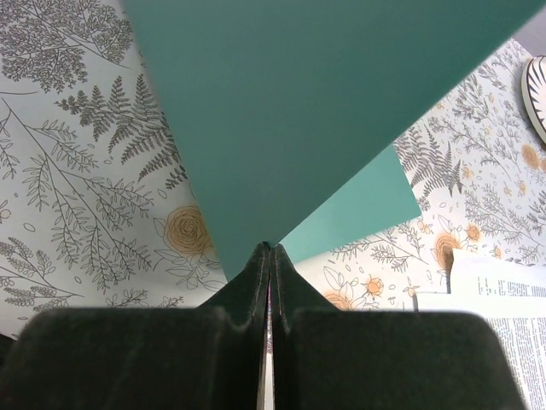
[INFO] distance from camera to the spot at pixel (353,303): 308 millimetres.
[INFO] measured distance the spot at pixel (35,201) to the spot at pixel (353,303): 267 millimetres.
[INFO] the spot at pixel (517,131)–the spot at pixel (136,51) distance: 541 millimetres.
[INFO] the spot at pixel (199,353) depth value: 31 millimetres.
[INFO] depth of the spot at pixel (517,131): 509 millimetres.
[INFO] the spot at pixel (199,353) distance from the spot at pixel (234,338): 12 millimetres.
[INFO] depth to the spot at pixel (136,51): 286 millimetres.
